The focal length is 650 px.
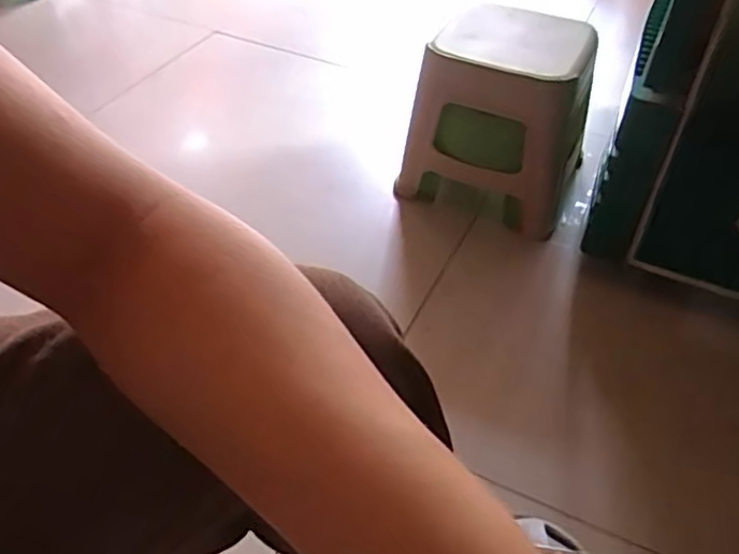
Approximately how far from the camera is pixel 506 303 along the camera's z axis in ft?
3.460

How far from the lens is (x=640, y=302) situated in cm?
96.7

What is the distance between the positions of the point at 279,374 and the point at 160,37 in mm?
2188

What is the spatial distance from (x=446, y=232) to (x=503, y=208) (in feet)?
0.398

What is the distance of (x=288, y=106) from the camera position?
1543mm

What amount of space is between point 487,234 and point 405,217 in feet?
0.548

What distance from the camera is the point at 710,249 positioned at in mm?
907

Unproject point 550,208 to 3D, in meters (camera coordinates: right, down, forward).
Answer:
(0.293, -0.110, 1.041)

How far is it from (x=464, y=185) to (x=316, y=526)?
0.937 metres

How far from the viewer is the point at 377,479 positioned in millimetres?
203

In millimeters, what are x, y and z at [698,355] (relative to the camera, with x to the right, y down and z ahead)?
(470, 113, 920)

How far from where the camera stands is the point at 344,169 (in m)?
1.477

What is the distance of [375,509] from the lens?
20.0 centimetres

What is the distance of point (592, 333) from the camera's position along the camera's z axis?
0.991m

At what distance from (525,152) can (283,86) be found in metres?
0.771

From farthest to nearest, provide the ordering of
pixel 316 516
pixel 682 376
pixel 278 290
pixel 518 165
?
pixel 518 165 → pixel 682 376 → pixel 278 290 → pixel 316 516

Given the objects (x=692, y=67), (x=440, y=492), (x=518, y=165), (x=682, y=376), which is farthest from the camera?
(x=518, y=165)

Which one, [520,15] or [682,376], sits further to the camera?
[520,15]

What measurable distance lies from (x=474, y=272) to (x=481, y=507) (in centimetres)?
91.0

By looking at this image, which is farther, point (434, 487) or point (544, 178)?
point (544, 178)

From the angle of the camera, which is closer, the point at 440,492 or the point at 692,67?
the point at 440,492

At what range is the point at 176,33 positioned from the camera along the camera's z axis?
2.153 m

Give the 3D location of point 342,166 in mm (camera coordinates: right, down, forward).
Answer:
(-62, -251, 1477)
